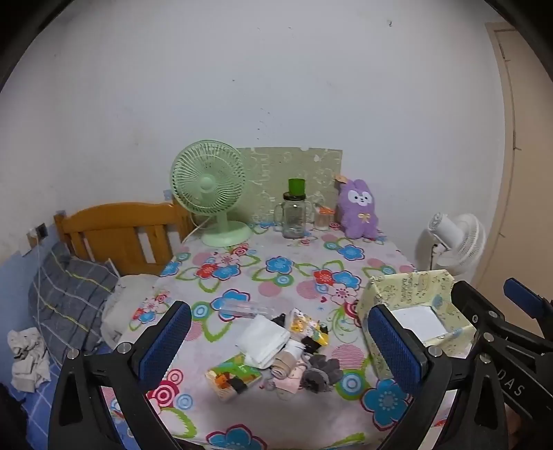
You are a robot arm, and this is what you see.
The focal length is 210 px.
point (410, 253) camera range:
89.5 cm.
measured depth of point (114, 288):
70.3 cm.
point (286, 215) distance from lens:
65.9 cm.
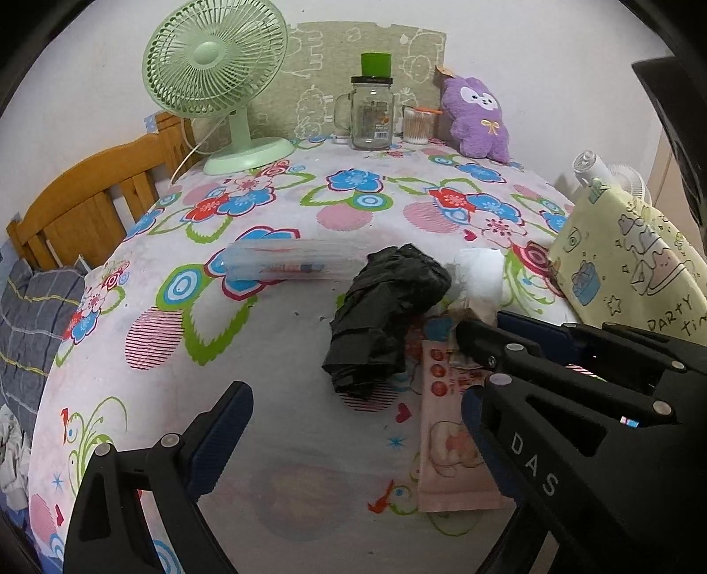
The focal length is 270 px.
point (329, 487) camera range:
10.2 cm.
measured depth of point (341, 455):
11.3 cm.
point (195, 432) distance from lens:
7.1 cm.
